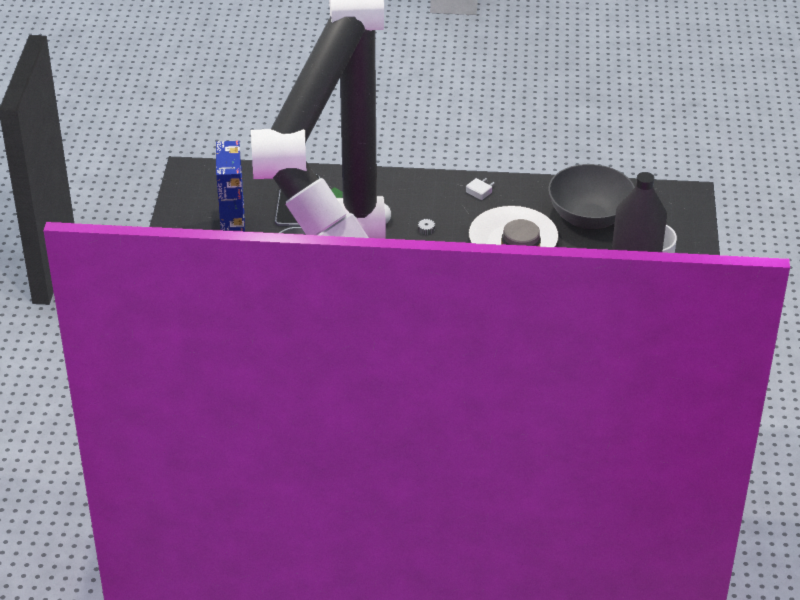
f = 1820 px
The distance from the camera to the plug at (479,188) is 3.53 m.
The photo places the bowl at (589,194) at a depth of 3.53 m.
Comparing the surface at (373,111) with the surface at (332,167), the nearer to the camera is the surface at (373,111).
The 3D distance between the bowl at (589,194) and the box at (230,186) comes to 0.71 m.
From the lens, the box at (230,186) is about 3.31 m away.
